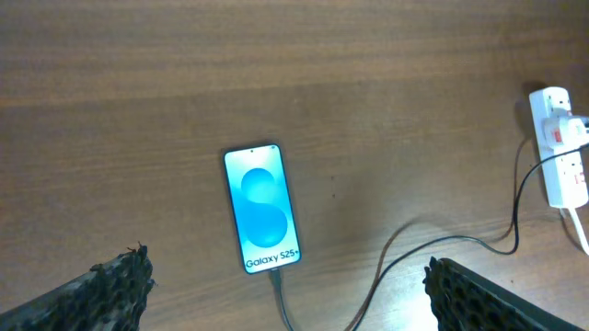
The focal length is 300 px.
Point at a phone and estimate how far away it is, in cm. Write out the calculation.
Location: (254, 166)
Edge pixels: (250, 148), (274, 268)
Size in the image = √((274 − 250)² + (268 − 148)²) = 122 px
Real size ≈ 15.7 cm
Depth = focal length × real size / size in the image = 300 × 15.7 / 122 = 38.6 cm
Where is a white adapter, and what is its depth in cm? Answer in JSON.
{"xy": [561, 131], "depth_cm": 46.8}
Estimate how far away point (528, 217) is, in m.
0.50
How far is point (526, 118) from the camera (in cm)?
52.0
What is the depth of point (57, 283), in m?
0.33
